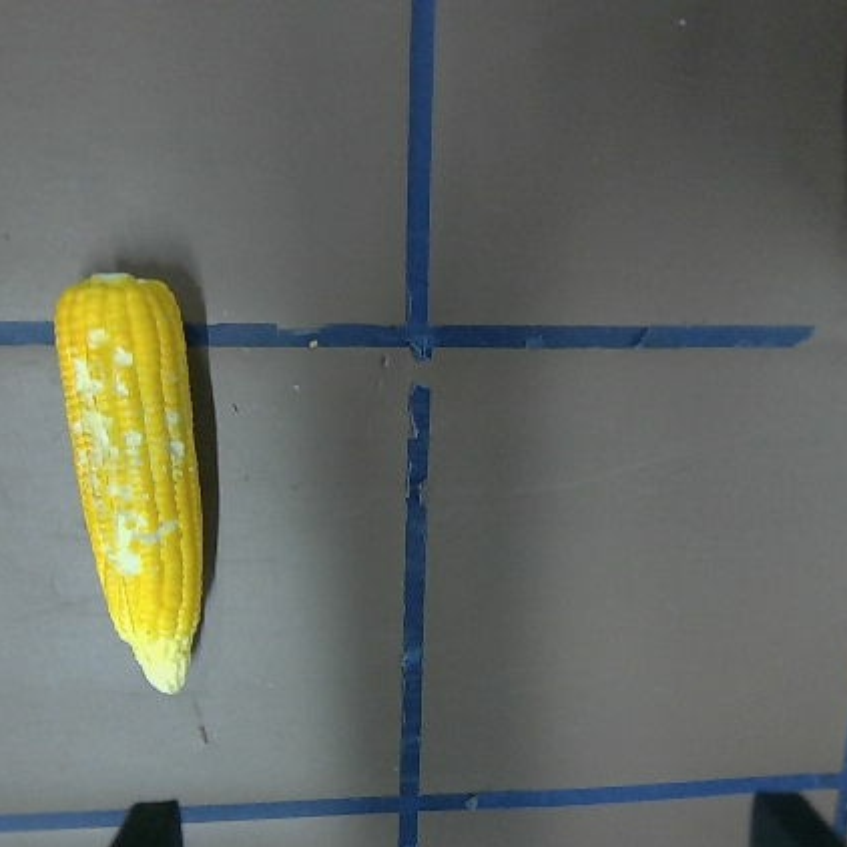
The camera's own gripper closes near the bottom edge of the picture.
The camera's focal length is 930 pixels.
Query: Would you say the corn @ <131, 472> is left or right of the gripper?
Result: left
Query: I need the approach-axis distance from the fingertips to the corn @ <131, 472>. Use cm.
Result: 21.7 centimeters
